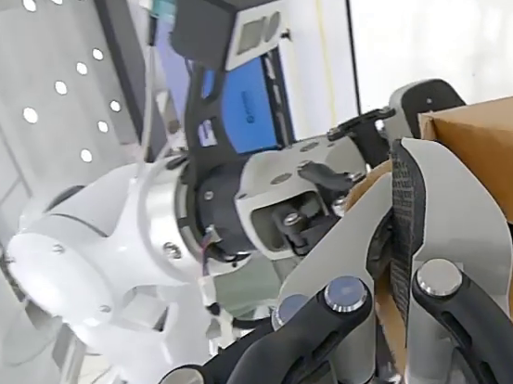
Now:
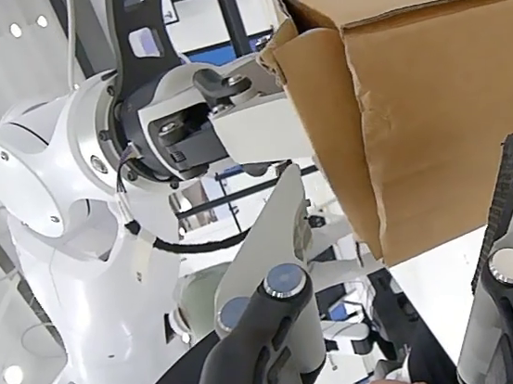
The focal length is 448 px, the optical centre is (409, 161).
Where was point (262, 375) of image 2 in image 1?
on the gripper
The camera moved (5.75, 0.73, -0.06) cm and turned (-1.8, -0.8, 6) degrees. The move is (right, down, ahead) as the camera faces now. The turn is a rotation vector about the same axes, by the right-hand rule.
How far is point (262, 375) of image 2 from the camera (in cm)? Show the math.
In image 1: it moves with the camera, so can't triangulate
Estimated depth ≈ 7.4 cm
